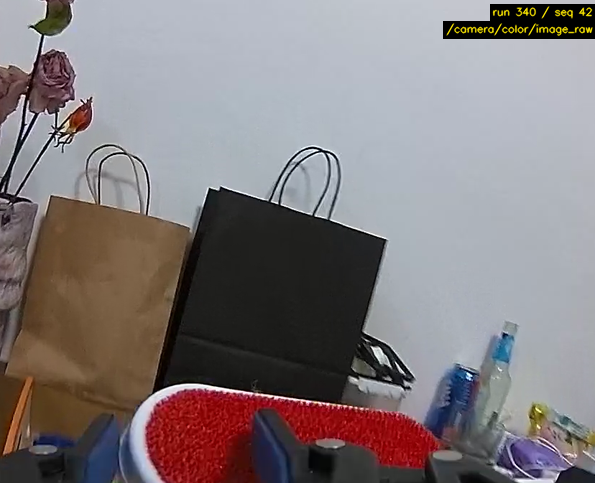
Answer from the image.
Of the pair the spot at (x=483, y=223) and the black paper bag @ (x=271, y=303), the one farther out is the spot at (x=483, y=223).
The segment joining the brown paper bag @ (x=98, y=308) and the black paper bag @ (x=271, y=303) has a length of 23.3 cm.
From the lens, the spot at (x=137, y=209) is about 75.6 cm away.
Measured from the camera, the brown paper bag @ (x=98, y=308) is 68.1 cm away.
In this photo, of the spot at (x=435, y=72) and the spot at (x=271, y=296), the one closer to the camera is the spot at (x=271, y=296).
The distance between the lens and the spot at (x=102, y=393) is 66.3 cm.
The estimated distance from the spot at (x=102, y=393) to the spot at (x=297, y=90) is 53.5 cm.
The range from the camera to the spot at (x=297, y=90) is 81.9 cm.
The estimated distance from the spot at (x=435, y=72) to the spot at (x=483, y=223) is 27.7 cm.
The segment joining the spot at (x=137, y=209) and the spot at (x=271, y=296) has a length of 23.5 cm.
